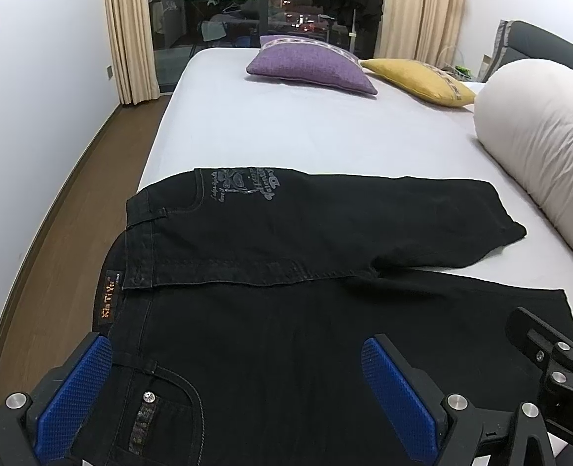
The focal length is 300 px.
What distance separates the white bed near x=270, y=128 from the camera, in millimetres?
About 717 millimetres
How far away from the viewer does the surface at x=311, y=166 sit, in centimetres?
About 61.2 centimetres
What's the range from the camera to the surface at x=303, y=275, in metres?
About 0.379 metres
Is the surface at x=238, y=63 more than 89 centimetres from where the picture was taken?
Yes
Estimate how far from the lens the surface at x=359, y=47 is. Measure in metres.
About 2.431 metres
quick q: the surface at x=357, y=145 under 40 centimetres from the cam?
No
